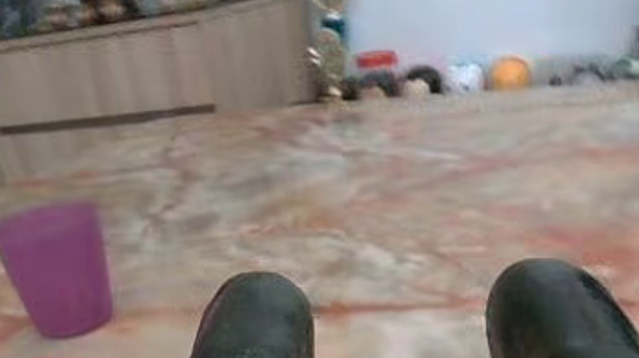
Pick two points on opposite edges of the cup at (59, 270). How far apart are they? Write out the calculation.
Actual size ≈ 6.1 cm
Endpoints: (11, 280), (106, 261)
Size in pixels = sqrt((106 - 11)^2 + (280 - 261)^2) = 97 px
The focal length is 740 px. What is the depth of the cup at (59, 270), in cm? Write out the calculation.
Distance = focal length * actual size / size in pixels = 740 * 6.1 / 97 = 46.5 cm
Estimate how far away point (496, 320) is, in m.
0.11
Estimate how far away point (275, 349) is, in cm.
8.3
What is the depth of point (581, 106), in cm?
95.2
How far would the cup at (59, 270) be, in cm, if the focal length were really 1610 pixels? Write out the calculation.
Distance = focal length * actual size / size in pixels = 1610 * 6.1 / 97 = 101.2 cm
